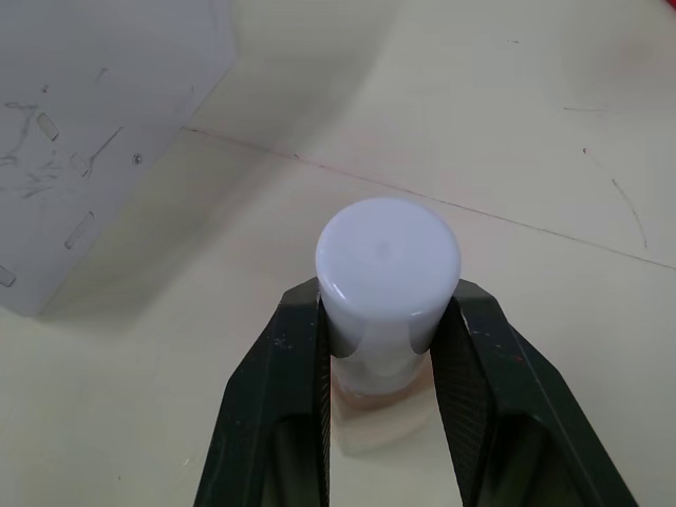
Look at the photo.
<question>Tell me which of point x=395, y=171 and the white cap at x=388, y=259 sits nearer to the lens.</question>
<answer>The white cap at x=388, y=259</answer>
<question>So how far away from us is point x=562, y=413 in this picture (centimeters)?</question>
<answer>5.9 cm</answer>
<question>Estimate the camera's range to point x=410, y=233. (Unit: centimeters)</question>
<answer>7.9 cm</answer>
